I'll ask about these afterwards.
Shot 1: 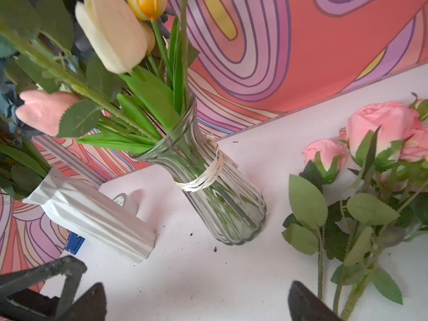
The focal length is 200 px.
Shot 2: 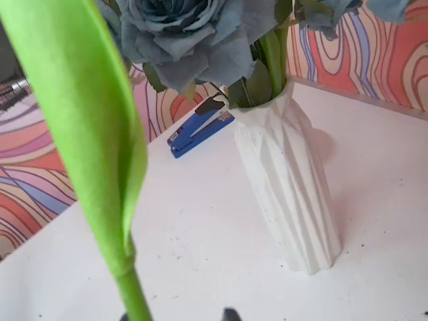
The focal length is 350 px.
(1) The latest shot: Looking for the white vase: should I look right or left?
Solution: right
